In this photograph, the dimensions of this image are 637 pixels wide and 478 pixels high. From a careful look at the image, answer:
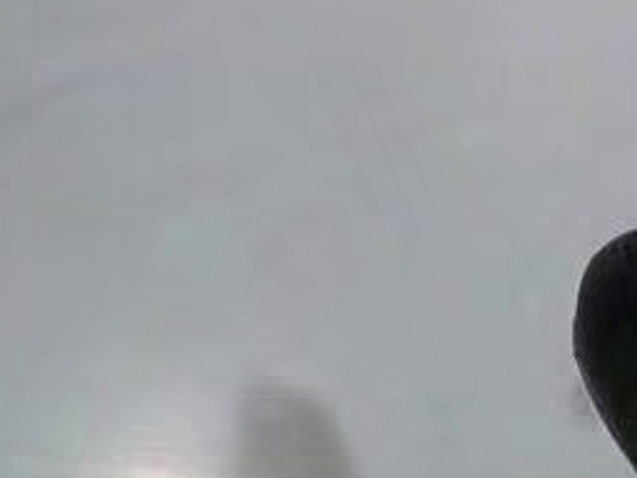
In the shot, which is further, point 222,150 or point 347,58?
point 347,58

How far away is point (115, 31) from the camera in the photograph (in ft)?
0.931

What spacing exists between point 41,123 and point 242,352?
8.4 cm

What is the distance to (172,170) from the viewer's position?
231mm

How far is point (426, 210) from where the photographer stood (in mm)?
245

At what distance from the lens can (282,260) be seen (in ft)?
0.703

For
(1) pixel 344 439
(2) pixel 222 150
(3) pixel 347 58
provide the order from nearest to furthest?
(1) pixel 344 439
(2) pixel 222 150
(3) pixel 347 58

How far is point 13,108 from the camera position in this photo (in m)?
0.235

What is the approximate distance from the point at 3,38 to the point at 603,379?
205mm

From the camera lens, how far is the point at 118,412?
0.165m

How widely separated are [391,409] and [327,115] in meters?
0.108

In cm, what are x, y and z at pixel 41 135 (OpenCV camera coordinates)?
(-6.4, -2.4, 22.8)

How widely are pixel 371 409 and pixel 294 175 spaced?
0.247ft

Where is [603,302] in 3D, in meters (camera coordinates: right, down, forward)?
(0.028, 0.006, 0.103)

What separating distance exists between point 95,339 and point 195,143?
3.09 inches

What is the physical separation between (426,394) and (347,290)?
0.031 meters

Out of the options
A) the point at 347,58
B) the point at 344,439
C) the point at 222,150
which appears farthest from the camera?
the point at 347,58

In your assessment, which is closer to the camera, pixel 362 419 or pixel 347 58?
pixel 362 419

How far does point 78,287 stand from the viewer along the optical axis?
18.9 cm

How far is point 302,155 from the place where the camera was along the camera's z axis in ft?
0.826

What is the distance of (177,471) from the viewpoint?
6.27 inches

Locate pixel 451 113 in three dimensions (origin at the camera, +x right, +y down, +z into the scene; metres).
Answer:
(0.038, -0.036, 0.293)

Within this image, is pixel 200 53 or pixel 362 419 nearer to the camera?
pixel 362 419
